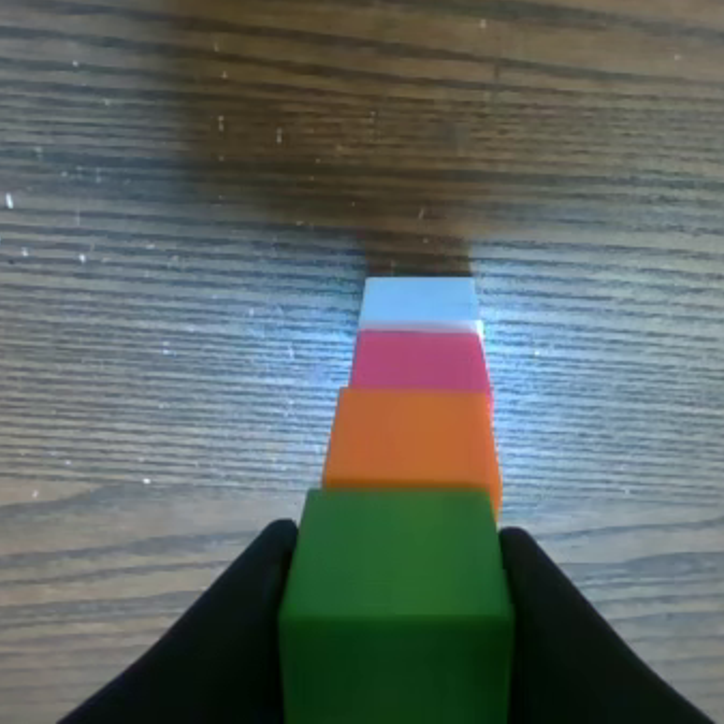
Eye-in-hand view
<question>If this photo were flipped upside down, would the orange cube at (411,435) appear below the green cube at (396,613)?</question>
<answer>yes</answer>
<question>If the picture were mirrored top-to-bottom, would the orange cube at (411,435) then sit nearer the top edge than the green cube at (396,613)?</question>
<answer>no</answer>
